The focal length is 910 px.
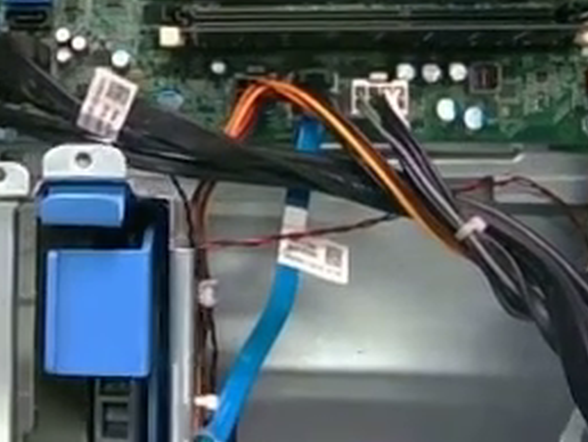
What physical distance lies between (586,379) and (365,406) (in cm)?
12.5

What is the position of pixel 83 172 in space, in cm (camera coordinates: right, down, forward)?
(-4.4, -1.0, 18.4)

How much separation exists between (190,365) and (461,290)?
0.178 meters

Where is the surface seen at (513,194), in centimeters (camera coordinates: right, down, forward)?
(7.8, -1.0, 34.7)

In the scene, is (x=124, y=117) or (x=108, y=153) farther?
(x=124, y=117)

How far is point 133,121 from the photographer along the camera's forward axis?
0.258 meters

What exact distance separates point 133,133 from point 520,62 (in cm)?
15.2

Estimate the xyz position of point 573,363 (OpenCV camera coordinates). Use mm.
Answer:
(70, 36, 249)

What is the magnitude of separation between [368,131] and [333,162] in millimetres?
20

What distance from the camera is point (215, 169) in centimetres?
27.1

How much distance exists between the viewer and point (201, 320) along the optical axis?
26.9cm

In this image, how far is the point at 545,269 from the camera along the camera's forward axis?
0.274 meters

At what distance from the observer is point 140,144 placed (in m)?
0.263

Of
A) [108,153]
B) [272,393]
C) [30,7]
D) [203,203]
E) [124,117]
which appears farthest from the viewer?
[272,393]

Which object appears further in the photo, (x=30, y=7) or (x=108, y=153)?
(x=30, y=7)

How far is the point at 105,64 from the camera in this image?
0.322 metres

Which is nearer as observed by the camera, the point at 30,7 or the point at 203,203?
the point at 203,203

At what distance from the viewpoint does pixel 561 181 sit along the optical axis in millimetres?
347

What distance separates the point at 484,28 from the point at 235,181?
104mm

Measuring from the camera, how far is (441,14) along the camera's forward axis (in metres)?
0.324

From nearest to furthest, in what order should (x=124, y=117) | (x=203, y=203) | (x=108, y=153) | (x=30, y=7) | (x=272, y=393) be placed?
(x=108, y=153) < (x=124, y=117) < (x=203, y=203) < (x=30, y=7) < (x=272, y=393)

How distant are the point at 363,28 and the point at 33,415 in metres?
0.185

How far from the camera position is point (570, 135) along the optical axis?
0.341 metres
